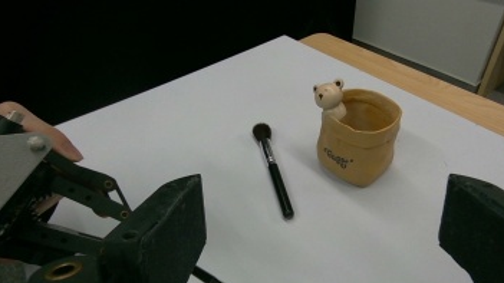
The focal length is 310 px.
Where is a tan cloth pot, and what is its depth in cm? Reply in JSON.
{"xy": [355, 142], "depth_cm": 29.6}
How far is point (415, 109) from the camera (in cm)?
42.7
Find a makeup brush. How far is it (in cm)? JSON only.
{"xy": [260, 128], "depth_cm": 39.7}
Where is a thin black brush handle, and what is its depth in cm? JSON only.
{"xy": [273, 168], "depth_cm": 35.2}
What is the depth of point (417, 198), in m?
0.32
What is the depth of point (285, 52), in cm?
57.6
